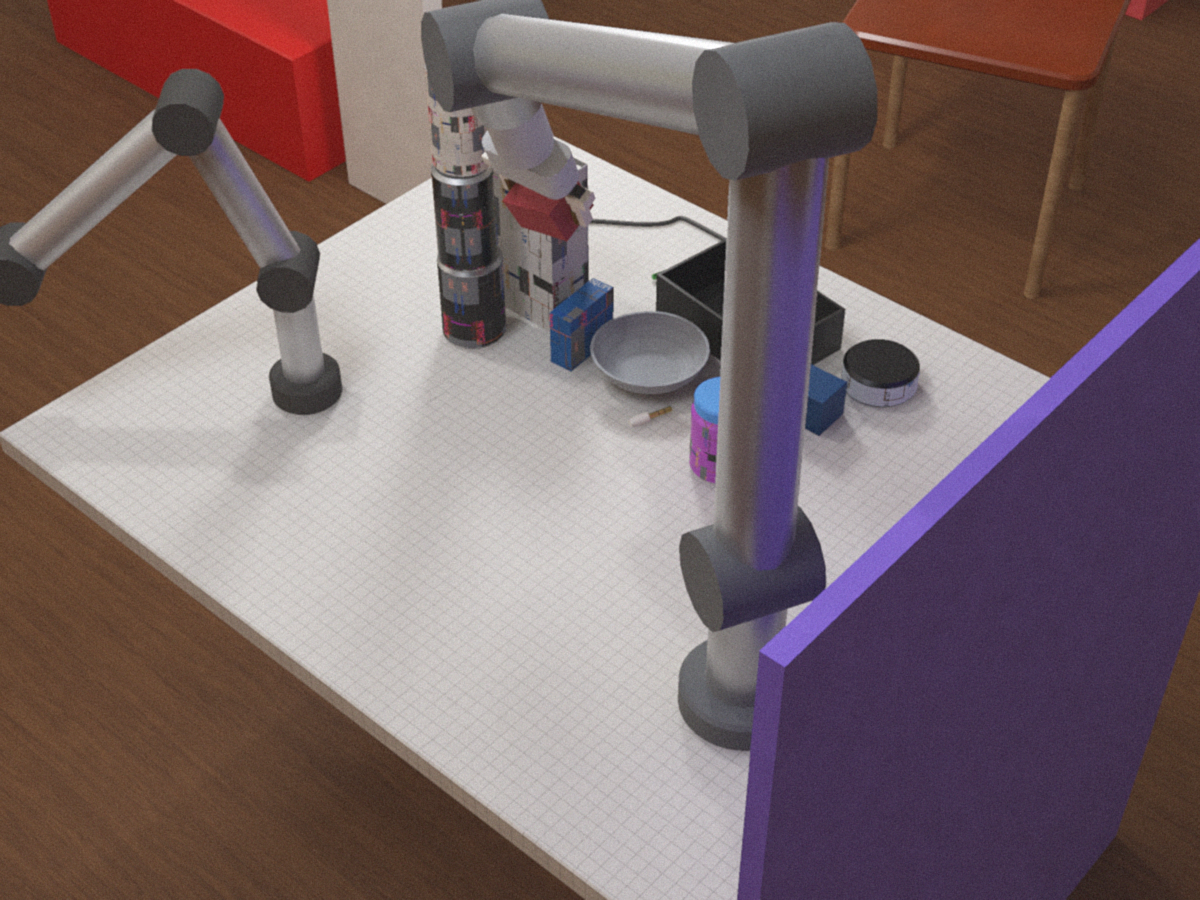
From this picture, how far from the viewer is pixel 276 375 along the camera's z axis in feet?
6.235

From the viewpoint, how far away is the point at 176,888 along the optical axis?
2246mm

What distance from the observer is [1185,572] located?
73.80 inches

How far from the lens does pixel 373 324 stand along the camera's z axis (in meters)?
2.022

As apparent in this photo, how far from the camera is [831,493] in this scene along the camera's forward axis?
71.33 inches

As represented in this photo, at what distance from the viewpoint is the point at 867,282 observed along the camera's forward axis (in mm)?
3196

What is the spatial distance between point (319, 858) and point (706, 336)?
0.883 m

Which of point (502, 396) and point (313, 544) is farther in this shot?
point (502, 396)

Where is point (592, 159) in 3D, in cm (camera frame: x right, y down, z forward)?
(-1.0, -38.2, 227.7)

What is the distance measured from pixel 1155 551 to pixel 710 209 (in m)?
1.777

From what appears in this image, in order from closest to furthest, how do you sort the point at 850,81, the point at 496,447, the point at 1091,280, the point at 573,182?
the point at 850,81, the point at 573,182, the point at 496,447, the point at 1091,280

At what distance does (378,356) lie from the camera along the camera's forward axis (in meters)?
1.979

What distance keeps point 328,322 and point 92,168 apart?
388 mm

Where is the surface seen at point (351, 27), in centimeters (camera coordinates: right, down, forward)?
(-45.3, -76.9, 315.5)

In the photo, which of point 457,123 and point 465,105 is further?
point 457,123

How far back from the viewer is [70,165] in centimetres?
348.8

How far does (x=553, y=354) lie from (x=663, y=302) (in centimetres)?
15.0
